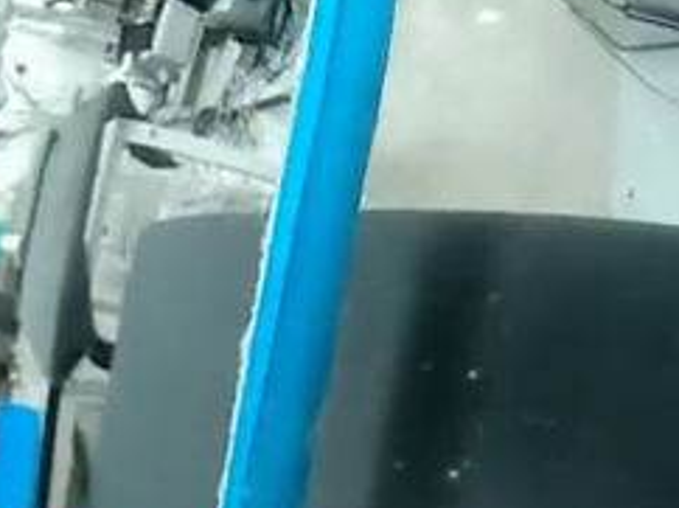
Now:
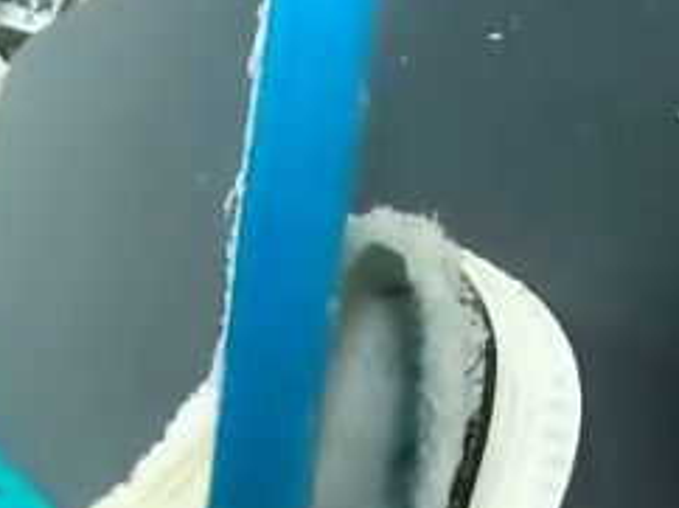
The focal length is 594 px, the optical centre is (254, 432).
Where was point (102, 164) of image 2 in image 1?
[215, 424]
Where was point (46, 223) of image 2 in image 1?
[177, 446]
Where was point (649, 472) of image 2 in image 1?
out of view
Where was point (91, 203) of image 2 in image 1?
[208, 455]
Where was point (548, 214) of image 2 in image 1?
out of view
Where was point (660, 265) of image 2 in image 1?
out of view
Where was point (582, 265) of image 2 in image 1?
out of view
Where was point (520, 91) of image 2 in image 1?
out of view
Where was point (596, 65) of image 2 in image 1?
out of view
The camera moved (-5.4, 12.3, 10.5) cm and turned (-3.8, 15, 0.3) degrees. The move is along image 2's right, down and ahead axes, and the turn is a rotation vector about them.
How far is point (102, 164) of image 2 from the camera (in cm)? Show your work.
In image 1: (215, 424)
Lens distortion: too large to triangulate
Depth by eye: about 31.4 cm
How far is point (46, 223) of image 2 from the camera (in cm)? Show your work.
In image 1: (177, 446)
Lens distortion: too large to triangulate
Depth by eye: about 36.8 cm
